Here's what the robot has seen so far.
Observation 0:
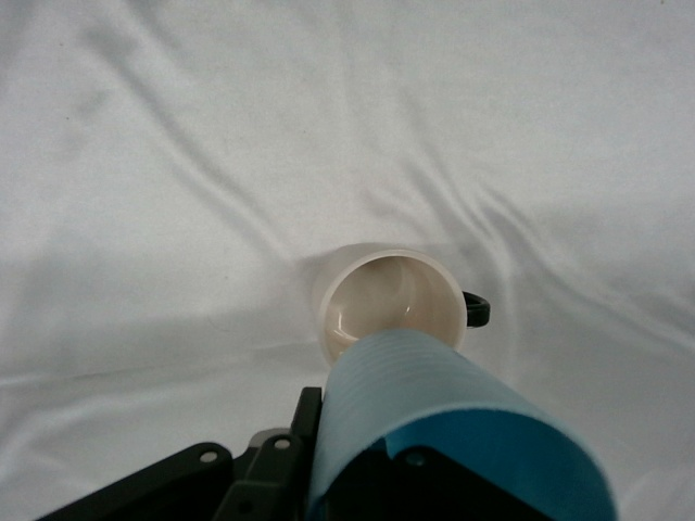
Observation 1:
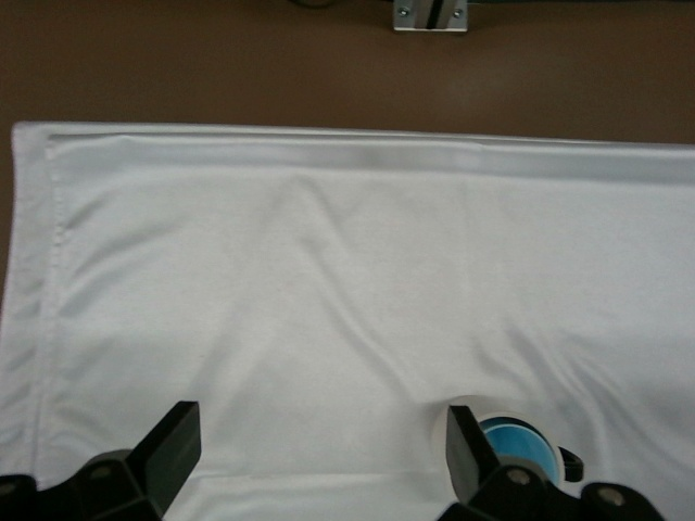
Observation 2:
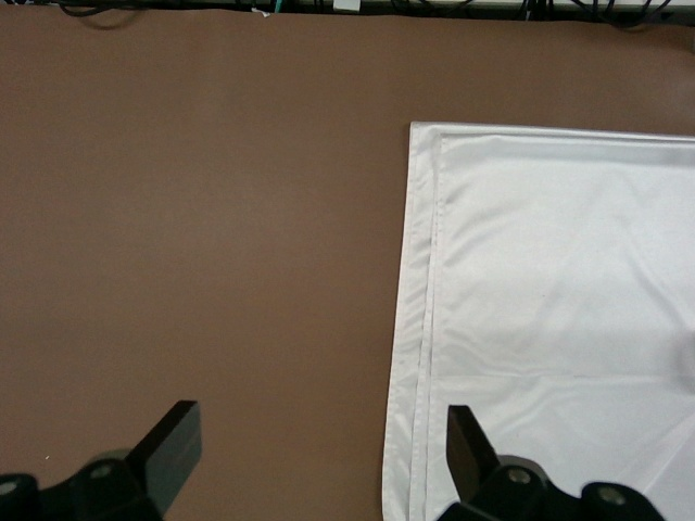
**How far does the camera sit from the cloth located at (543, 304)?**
61.9 cm

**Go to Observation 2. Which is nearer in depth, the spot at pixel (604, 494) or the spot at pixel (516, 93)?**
the spot at pixel (604, 494)

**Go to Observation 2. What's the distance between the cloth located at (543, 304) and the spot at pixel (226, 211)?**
49.0 cm

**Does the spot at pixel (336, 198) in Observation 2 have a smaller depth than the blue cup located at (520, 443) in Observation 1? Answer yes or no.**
no

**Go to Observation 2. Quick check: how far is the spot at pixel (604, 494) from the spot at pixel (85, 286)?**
71.0 cm

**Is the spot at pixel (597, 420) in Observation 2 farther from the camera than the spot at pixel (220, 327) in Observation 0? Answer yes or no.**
yes

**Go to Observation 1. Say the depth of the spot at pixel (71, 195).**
44.4 cm

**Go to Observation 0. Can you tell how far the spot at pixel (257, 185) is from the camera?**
31.6 cm

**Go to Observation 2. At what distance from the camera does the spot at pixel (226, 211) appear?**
62.6 cm

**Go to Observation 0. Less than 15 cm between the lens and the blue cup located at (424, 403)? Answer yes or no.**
yes

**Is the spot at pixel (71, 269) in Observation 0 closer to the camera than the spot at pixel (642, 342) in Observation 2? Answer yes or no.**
yes

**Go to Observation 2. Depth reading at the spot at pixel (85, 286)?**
63.4 cm

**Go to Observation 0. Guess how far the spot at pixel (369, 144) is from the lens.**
32.6 cm

